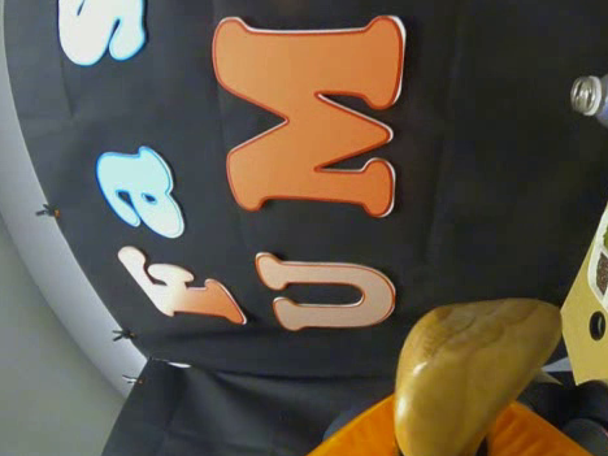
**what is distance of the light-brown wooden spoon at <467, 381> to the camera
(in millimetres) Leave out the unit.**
80

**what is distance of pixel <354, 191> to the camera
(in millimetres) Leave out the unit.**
712

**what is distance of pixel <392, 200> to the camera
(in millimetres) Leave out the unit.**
705

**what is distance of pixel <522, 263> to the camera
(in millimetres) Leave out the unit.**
726

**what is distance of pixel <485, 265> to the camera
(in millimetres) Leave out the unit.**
749

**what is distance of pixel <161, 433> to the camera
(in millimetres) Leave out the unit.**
1087

